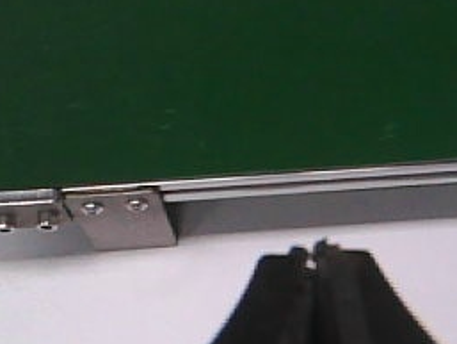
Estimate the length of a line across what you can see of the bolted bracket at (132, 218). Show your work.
Physical size: about 3.5 cm
Endpoints: (73, 218), (168, 218)
Size in the image = 168 - 73 = 95 px
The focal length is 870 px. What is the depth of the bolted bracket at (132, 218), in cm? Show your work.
Distance from the camera = focal length * physical size / size in the image = 870 * 3.5 / 95 = 32.1 cm
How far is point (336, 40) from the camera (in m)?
0.333
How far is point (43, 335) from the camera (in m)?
0.352
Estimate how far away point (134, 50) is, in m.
0.329
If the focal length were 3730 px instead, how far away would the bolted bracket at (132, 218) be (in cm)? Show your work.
Distance from the camera = focal length * physical size / size in the image = 3730 * 3.5 / 95 = 137.4 cm
